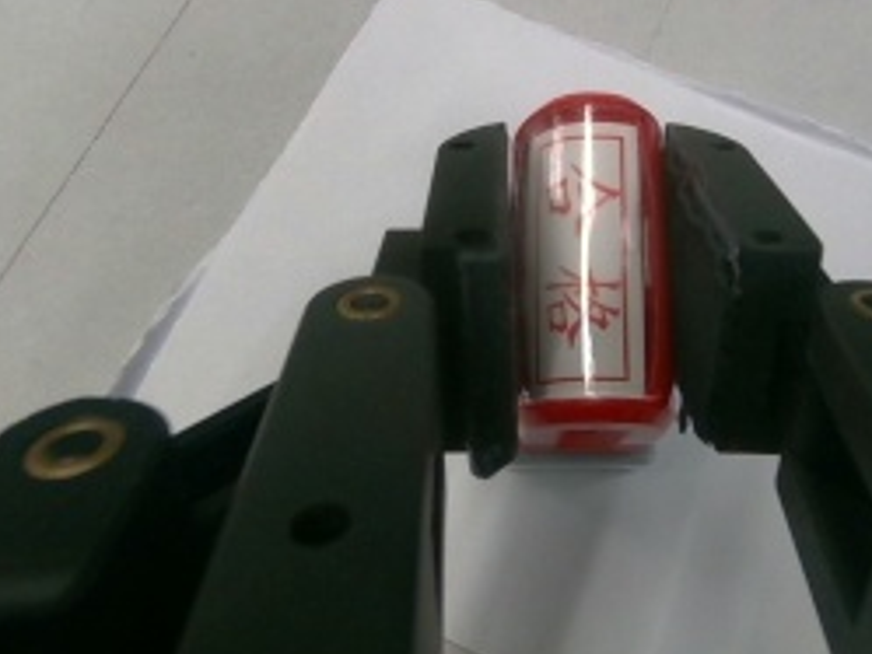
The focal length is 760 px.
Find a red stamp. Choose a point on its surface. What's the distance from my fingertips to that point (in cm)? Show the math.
Where the fingertips would meet: pixel (566, 233), depth ≈ 10.8 cm
Red stamp: pixel (593, 274), depth ≈ 10.3 cm
Ahead = object depth - fingertip depth = 10.3 - 10.8 = -0.5 cm
Right of the fingertips ≈ 0.4 cm
Down from the fingertips ≈ 0.6 cm
Straight-line distance = √(ahead² + right² + down²) = √((-0.5)² + 0.4² + 0.6²) = 0.9 cm
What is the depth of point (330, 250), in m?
0.137
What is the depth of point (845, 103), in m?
0.149
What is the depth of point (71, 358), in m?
0.133
